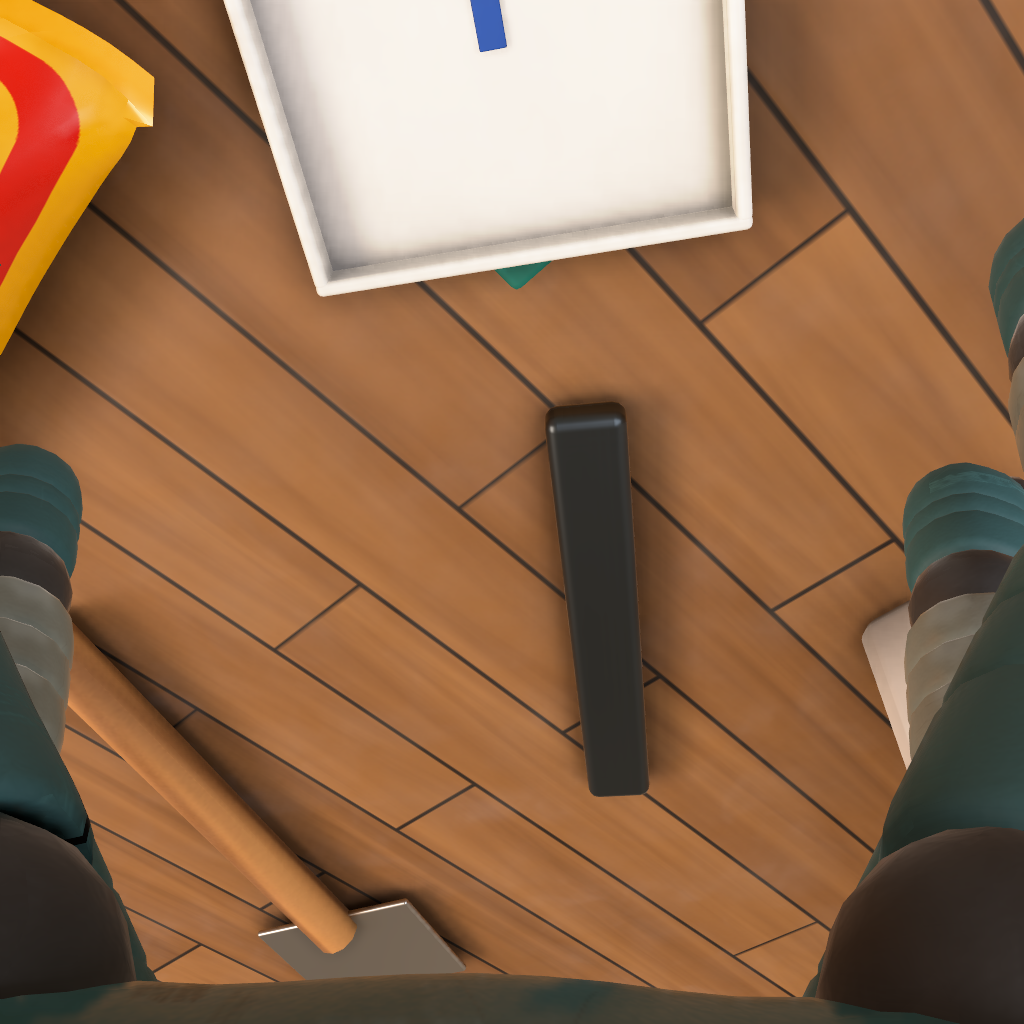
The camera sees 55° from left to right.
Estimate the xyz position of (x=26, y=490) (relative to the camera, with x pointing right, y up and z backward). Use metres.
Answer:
(-0.063, 0.003, -0.127)

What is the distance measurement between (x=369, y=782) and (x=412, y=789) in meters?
0.022

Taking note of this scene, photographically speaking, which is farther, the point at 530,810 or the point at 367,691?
the point at 530,810

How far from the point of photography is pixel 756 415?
0.363 metres

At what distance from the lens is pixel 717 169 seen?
0.301 meters

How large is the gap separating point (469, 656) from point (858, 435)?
0.632 feet

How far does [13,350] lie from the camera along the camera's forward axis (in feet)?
1.170

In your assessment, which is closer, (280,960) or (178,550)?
(178,550)

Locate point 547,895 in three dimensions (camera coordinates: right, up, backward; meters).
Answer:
(0.020, -0.219, -0.561)

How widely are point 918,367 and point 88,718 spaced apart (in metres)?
0.376

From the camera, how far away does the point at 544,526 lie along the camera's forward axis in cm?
39.8

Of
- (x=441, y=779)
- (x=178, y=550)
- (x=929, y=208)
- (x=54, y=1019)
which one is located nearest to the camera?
(x=54, y=1019)

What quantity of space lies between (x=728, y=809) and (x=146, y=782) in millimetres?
302

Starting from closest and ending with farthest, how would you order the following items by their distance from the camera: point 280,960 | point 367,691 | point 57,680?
point 57,680
point 367,691
point 280,960

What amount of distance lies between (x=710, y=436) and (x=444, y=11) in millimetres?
173

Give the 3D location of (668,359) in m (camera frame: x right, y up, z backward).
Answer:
(0.056, 0.054, -0.350)

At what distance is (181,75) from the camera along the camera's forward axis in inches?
11.69

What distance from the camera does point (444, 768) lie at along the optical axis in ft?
1.621

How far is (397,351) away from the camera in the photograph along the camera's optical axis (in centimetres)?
35.2

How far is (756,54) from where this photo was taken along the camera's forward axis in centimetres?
28.8

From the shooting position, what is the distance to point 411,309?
13.44 inches

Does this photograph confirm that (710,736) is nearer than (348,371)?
No

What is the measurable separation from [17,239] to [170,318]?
6.4 cm
